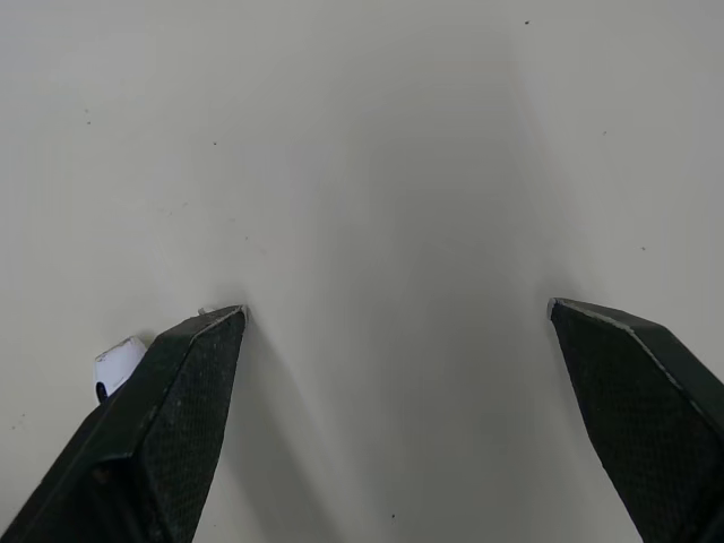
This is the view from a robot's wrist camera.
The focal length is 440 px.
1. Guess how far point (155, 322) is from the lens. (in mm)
101 mm.
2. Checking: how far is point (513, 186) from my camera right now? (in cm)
10.5 cm.
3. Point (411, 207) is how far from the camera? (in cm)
10.5 cm.
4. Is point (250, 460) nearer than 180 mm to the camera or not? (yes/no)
Yes.
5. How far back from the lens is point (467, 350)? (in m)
0.106 m.
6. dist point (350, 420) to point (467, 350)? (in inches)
1.3 in.
